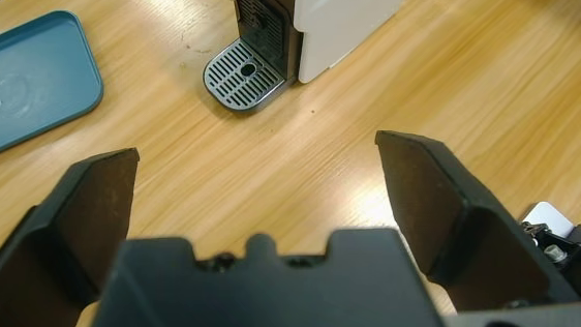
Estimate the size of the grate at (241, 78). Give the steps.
Real size ≈ 7.2 cm
Edge pixels: (221, 102), (260, 58)
Size in pixels = sqrt((260 - 221)^2 + (102 - 58)^2) = 59 px
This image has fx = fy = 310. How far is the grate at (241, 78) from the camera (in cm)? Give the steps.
Depth = focal length * real size / size in pixels = 310 * 7.2 / 59 = 37.8 cm
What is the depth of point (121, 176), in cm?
10.9
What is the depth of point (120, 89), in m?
0.40
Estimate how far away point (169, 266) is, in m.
0.06
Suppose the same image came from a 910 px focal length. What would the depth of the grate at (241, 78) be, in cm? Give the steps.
Depth = focal length * real size / size in pixels = 910 * 7.2 / 59 = 111.1 cm
